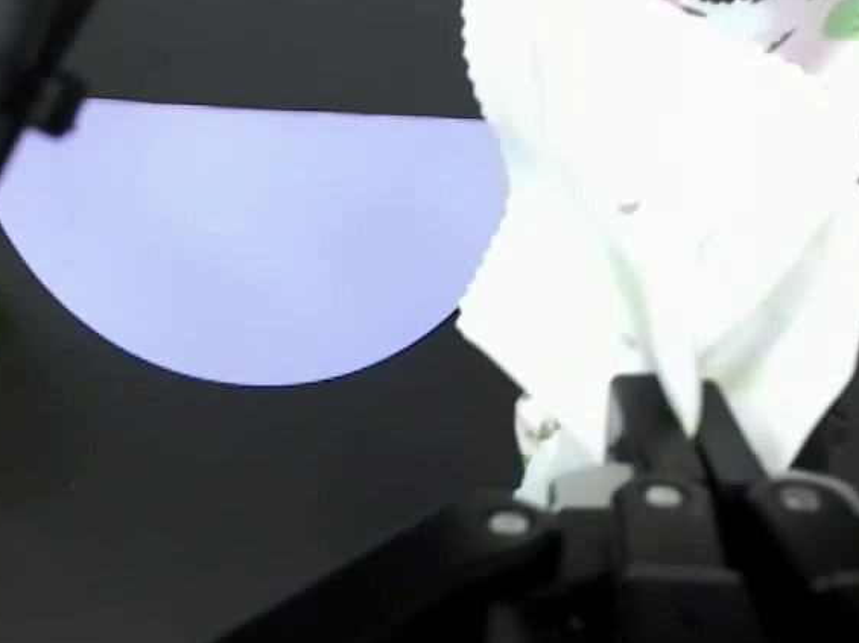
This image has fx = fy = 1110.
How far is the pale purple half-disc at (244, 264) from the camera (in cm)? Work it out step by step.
Physical span ≈ 12.1 cm
Edges: (238, 384), (253, 111)
Span in the image = √((253 − 238)² + (384 − 111)²) = 273 px
Depth = focal length × physical span ÷ span in the image = 1110 × 12.1 ÷ 273 = 49.2 cm
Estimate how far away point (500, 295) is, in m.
0.195
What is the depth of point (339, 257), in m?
0.480
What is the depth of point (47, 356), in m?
0.513
